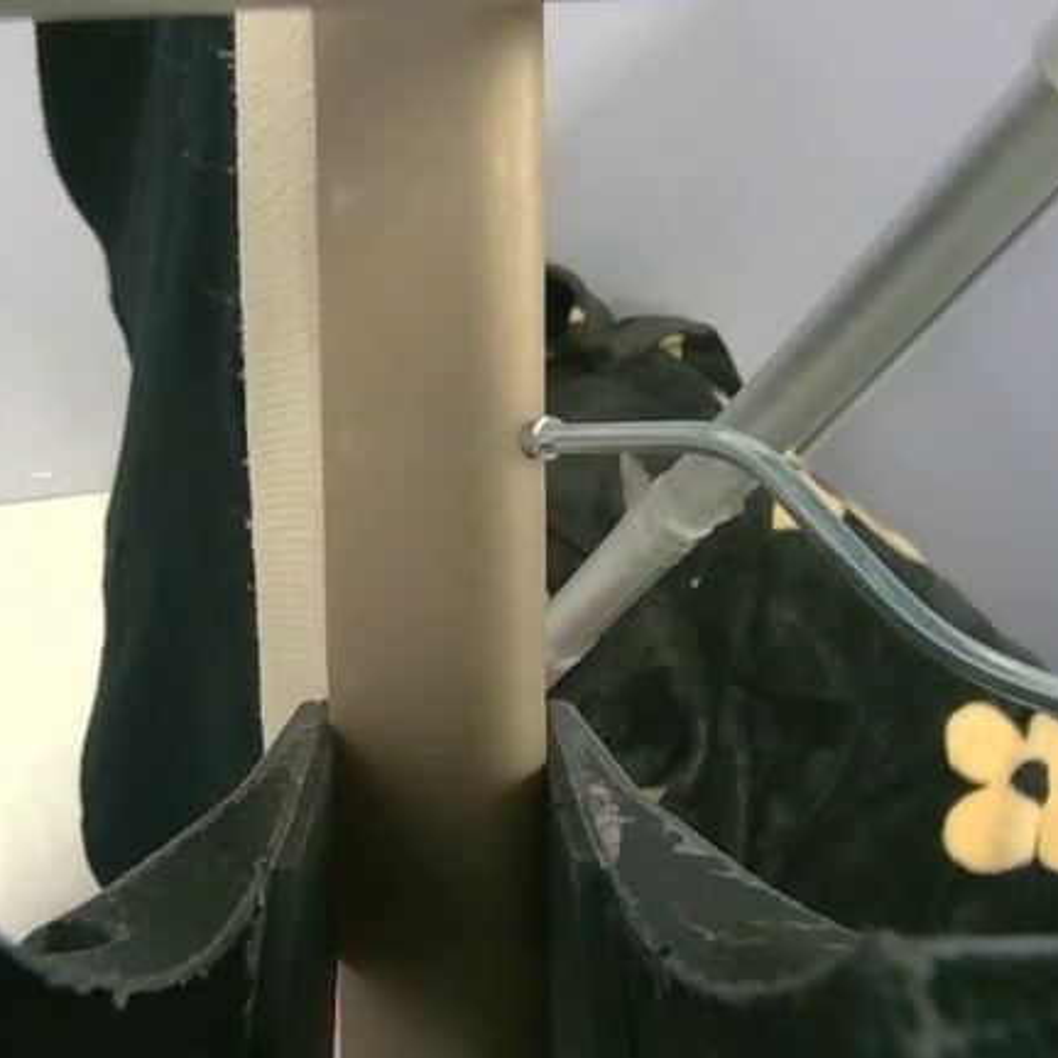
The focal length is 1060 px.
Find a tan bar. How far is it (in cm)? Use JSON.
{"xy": [424, 72], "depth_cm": 10.7}
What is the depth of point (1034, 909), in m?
0.495
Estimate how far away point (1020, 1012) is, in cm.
3.3
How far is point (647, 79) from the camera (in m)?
0.545
